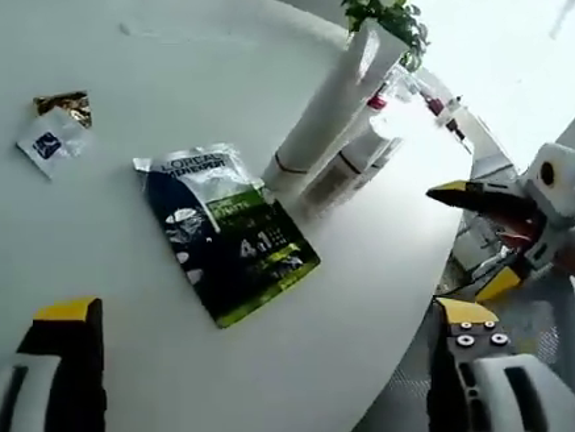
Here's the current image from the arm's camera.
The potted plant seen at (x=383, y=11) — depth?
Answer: 0.741 m from the camera.
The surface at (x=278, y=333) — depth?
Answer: 0.202 m from the camera.
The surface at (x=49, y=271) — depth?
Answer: 0.132 m from the camera.
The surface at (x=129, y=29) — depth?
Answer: 0.316 m from the camera.
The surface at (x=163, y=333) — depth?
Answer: 0.159 m from the camera.
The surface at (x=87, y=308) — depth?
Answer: 0.082 m from the camera.
